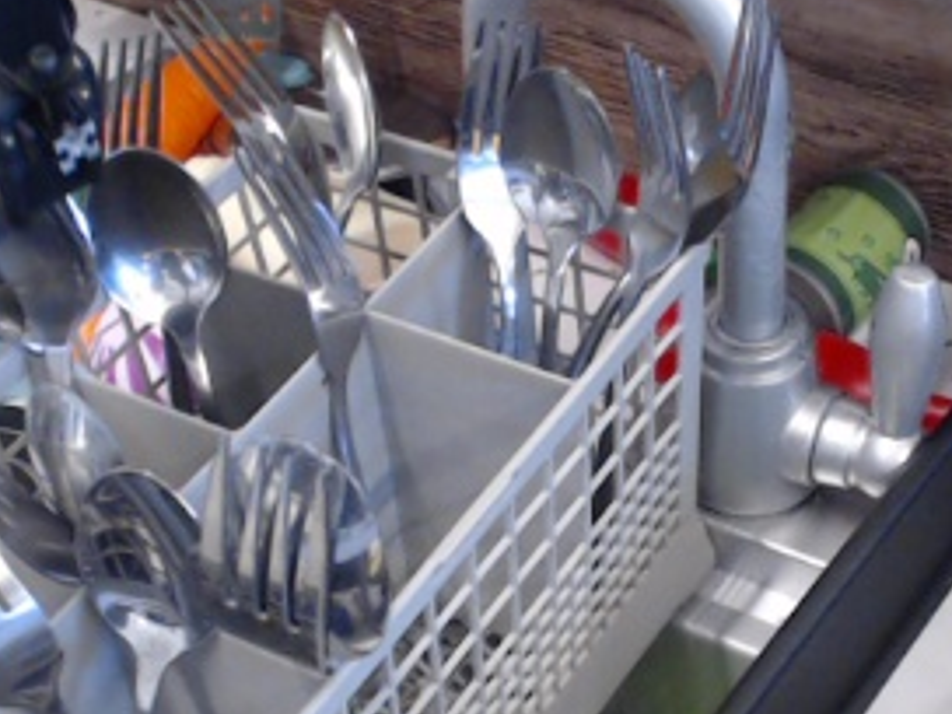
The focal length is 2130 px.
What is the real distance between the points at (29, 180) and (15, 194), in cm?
1.3
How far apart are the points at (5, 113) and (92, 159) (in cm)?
4.1
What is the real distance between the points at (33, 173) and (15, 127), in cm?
3.2
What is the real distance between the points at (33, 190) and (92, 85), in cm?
4.0
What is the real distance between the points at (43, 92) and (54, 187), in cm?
6.2
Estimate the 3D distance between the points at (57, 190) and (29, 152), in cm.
3.4
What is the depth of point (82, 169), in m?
0.504
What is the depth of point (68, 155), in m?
0.464
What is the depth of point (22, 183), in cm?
47.9
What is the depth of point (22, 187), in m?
0.480
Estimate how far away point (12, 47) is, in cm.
44.5
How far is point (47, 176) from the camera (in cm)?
49.7
